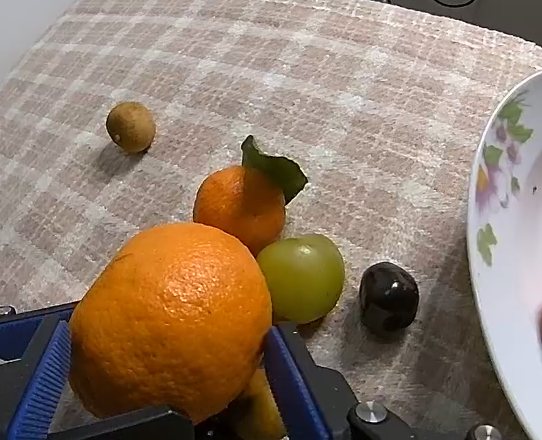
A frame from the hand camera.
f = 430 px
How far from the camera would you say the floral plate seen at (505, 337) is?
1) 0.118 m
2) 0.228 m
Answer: 1
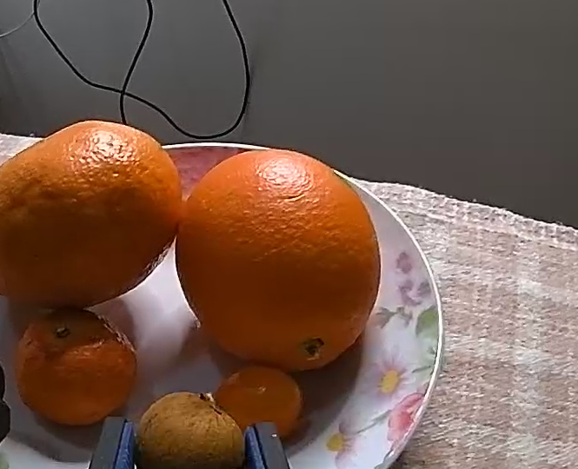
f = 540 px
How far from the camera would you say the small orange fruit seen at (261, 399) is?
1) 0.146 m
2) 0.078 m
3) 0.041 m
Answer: 1
